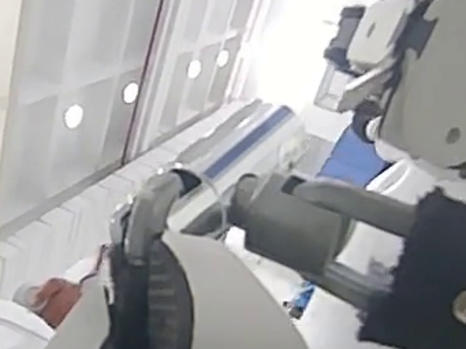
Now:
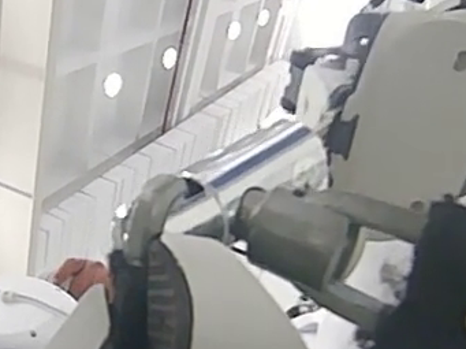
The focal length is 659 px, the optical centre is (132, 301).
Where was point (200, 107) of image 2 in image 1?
[159, 142]
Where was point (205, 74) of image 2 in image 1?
[165, 110]
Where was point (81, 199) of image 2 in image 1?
[39, 227]
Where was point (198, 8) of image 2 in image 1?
[160, 46]
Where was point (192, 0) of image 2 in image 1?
[153, 38]
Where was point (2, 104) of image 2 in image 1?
out of view
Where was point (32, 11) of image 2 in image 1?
out of view
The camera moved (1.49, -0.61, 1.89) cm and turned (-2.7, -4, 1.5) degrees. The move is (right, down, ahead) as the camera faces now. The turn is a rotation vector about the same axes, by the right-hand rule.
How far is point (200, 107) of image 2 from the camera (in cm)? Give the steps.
Same point in image 1: (159, 142)
Lens distortion: small
Corrected for the turn = (159, 142) rotated by (2.7, 4, -1.5) degrees = (201, 107)
Disparity in x = 201 − 200 = 1 px, too small to triangulate
Depth ≈ 683.5 cm
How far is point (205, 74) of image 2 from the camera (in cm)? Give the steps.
Same point in image 1: (165, 110)
Lens distortion: small
Corrected for the turn = (165, 110) rotated by (2.7, 4, -1.5) degrees = (207, 73)
Disparity in x = 207 − 205 = 2 px, too small to triangulate
Depth ≈ 670.4 cm
